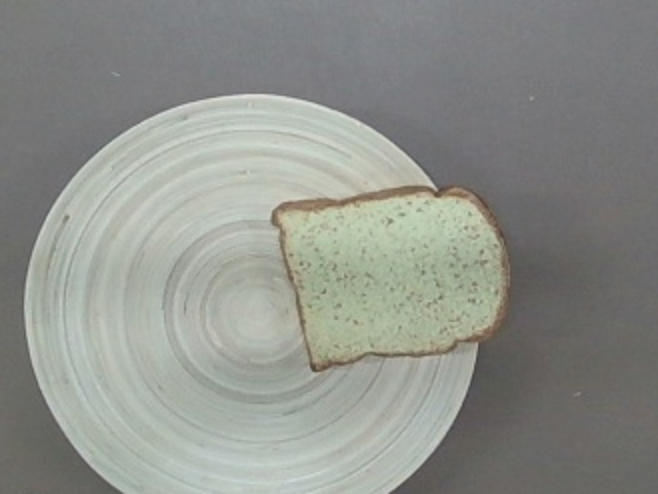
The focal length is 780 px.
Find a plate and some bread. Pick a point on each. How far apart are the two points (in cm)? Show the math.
Plate: at (181, 385), depth ≈ 54.5 cm
Bread: at (399, 273), depth ≈ 49.6 cm
Difference in the image plane ≈ 17.0 cm
Depth difference = 54.5 - 49.6 = 4.9 cm
Total distance = √(difference in the image plane² + depth difference²) = √(17.0² + 4.9²) = 17.7 cm
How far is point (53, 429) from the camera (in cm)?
56.7
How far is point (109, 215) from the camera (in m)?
0.524
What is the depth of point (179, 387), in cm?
54.5
